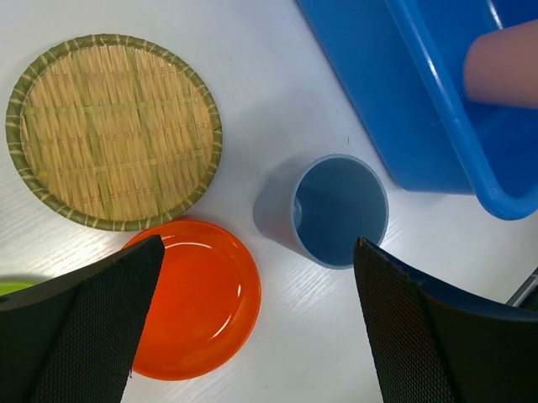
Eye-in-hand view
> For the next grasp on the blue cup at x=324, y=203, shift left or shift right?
My answer: right.
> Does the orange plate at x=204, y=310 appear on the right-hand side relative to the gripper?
no
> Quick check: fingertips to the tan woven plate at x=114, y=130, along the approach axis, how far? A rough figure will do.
Around 16 cm forward.
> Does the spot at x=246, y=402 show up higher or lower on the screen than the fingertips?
The spot at x=246, y=402 is lower in the 2D image.
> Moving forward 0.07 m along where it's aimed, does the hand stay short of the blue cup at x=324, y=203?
yes
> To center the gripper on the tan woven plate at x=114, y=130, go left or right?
The tan woven plate at x=114, y=130? left.
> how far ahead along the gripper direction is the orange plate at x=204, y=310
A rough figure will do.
Around 4 cm to go.
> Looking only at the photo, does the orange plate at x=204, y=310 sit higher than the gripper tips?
No.
